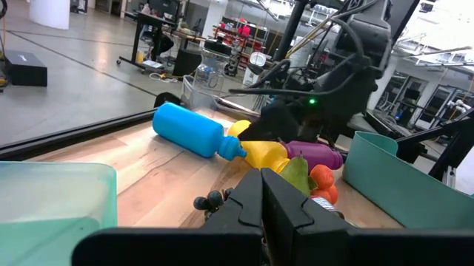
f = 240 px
Which way should a wrist camera swing, right or left, to re-center its view from the blue bottle at (181, 125) to the yellow bottle at (267, 154)?
[A] right
[B] left
=> A
Which appears later when sweeping across the photo from left to right, the yellow bottle at (267, 154) or the blue bottle at (181, 125)?
[A] the blue bottle
[B] the yellow bottle
=> B
